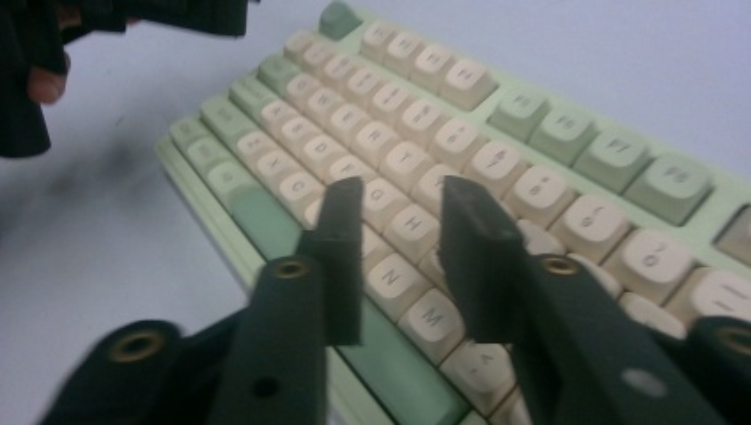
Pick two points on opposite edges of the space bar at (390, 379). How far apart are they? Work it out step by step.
Actual size ≈ 1.7 cm
Edges: (375, 393), (418, 354)
Size in the image = √((418 - 375)² + (393 - 354)²) = 58 px
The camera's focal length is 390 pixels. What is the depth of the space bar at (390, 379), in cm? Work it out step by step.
Distance = focal length · actual size / size in the image = 390 · 1.7 / 58 = 11.4 cm
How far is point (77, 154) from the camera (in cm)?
24.3
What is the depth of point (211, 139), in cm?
18.6
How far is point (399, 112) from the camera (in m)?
0.166
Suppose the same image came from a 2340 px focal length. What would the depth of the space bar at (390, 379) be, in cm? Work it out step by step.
Distance = focal length · actual size / size in the image = 2340 · 1.7 / 58 = 68.6 cm
